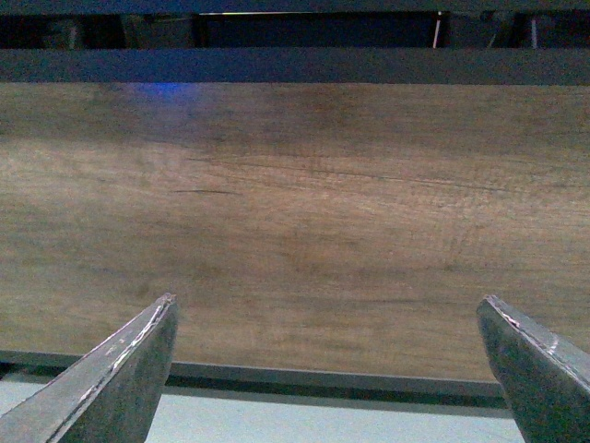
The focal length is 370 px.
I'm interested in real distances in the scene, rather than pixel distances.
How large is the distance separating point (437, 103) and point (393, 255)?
17.3cm

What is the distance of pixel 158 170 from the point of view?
401 mm

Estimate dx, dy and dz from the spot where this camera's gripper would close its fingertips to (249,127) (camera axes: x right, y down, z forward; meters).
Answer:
(-0.053, -0.121, 0.268)

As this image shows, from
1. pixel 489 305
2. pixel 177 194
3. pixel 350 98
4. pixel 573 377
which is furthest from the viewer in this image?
pixel 177 194

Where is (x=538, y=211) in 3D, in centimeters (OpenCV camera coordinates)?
(25.7, -1.5, 38.3)

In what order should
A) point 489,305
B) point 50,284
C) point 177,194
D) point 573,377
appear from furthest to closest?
point 50,284, point 177,194, point 489,305, point 573,377

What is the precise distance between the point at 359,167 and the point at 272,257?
0.496 feet

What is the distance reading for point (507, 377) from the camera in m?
0.089

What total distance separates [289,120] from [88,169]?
0.772 ft

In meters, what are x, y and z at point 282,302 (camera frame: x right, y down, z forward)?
(-0.016, 0.100, 0.481)

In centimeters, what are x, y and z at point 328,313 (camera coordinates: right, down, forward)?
(4.5, 11.5, 48.4)

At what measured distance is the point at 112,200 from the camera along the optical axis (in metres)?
0.425

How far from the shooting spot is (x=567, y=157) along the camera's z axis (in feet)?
1.155

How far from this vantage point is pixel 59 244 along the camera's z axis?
1.520 feet

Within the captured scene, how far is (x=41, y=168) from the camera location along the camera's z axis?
41.3cm

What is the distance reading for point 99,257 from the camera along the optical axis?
1.537 feet

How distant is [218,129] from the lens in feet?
1.224

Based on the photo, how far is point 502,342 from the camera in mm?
89

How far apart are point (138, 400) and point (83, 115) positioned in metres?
0.384

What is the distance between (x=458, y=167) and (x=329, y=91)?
151 millimetres

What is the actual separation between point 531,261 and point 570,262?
0.041m

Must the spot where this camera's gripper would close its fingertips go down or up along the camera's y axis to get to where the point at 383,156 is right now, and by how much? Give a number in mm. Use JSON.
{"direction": "up", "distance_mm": 93}

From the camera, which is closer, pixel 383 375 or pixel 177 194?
pixel 177 194

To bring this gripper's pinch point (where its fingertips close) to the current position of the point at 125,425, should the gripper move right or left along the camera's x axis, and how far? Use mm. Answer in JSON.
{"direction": "left", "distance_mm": 43}

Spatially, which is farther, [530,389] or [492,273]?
[492,273]

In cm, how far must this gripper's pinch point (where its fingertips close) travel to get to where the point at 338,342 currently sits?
44.8
